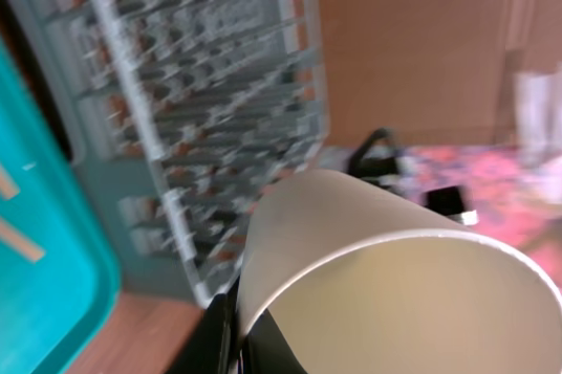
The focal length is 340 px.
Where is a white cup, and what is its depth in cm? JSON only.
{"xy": [403, 298], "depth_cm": 12.4}
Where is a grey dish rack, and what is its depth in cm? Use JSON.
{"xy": [185, 78], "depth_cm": 41.7}
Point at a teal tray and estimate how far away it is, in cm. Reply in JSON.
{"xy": [4, 314], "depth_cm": 25.4}
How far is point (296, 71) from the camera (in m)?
0.640
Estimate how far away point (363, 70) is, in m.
0.829
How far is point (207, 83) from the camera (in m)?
0.460
